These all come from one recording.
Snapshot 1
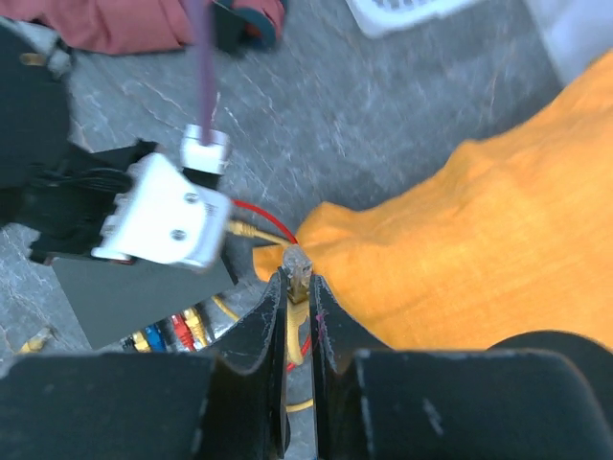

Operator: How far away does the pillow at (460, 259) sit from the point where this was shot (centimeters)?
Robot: 29.7 centimeters
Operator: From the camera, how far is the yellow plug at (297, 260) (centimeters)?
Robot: 14.2 centimeters
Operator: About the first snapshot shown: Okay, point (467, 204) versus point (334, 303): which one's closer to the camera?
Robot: Point (334, 303)
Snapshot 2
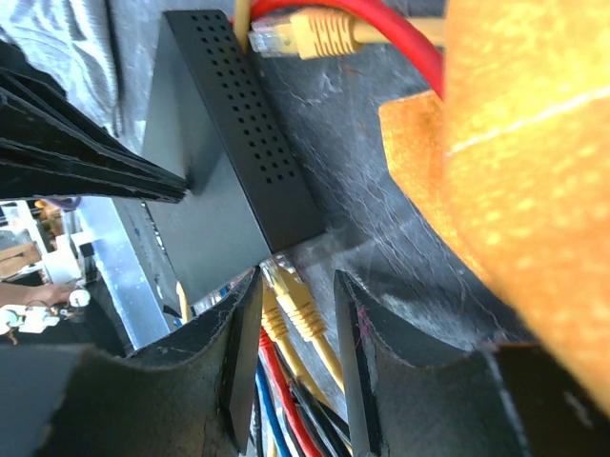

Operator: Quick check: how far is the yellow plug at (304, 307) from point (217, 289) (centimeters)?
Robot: 6.4 centimeters
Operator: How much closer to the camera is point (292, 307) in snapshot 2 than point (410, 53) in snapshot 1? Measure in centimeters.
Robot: 27.5 centimeters
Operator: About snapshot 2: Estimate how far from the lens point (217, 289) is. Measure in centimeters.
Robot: 19.6 centimeters
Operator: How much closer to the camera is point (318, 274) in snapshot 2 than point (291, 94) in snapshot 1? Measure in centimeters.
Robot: 24.1 centimeters
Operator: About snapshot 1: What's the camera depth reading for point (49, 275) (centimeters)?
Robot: 39.5 centimeters
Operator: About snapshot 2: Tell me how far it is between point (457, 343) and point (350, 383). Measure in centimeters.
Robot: 4.4 centimeters
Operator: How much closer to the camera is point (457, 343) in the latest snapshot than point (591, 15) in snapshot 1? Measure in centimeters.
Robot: 27.7 centimeters
